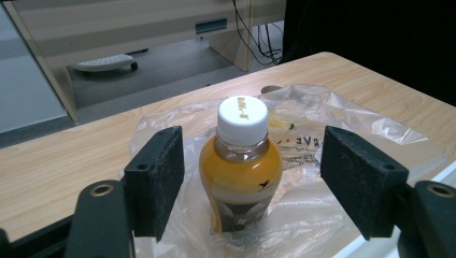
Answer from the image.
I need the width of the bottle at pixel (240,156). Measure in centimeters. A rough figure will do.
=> 5 centimeters
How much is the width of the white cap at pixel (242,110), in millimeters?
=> 28 millimeters
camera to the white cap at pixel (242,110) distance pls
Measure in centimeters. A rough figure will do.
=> 14 centimeters
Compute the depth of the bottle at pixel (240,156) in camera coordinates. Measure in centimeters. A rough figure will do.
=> 14 centimeters
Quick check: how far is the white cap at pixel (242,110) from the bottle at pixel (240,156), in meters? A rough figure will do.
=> 0.03 meters
